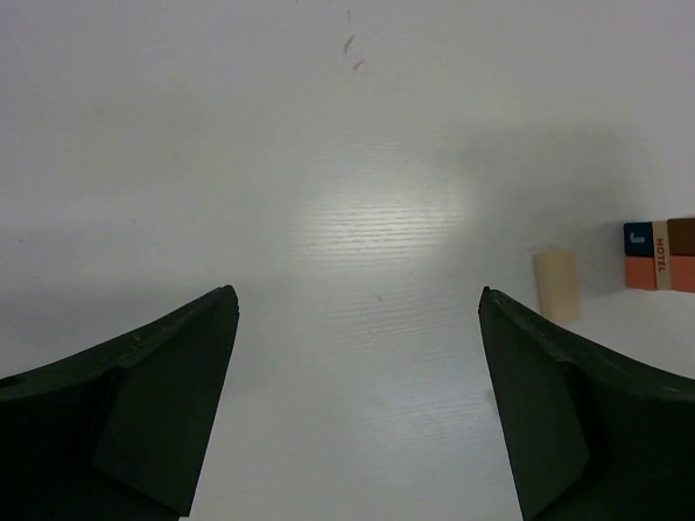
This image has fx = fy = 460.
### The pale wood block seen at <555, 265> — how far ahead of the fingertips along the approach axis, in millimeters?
149 mm

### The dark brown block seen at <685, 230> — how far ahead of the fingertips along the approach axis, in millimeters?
158 mm

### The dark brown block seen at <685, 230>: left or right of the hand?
right

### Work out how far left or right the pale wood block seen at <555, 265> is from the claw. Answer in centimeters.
15.8 cm right

